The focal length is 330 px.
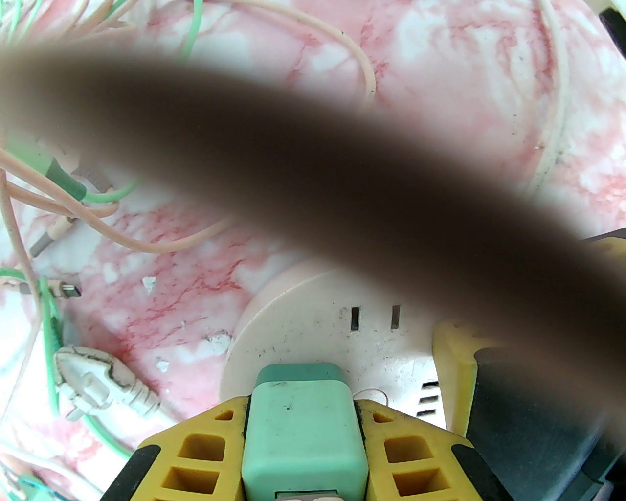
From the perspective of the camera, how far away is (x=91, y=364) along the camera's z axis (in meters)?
0.106

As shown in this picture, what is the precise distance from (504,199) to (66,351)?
0.198 metres

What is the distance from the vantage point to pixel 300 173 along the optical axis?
0.383 ft

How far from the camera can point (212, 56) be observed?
0.353 ft

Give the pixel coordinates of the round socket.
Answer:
(313, 337)

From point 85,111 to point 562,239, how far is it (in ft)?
0.756

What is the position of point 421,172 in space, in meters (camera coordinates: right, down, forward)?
(0.045, -0.030, 0.118)

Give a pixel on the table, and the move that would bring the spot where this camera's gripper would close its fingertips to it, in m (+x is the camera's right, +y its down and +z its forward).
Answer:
[440, 98], offset (0.060, -0.107, 0.022)

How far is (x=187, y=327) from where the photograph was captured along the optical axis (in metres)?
0.124

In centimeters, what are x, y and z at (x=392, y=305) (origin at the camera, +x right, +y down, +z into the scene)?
(2.7, 1.6, 9.7)

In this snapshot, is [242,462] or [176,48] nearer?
[242,462]

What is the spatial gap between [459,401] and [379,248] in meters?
0.066

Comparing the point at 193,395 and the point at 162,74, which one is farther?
the point at 193,395

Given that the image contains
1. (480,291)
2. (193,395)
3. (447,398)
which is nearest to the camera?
(447,398)

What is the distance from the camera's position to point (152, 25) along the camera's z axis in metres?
0.103

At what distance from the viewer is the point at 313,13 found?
0.348 feet

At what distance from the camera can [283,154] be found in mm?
115

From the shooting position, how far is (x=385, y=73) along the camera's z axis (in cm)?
11.1

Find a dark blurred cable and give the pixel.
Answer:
[313, 186]

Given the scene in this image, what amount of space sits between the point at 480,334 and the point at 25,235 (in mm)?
187

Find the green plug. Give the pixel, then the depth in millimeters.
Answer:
[301,440], 59 millimeters
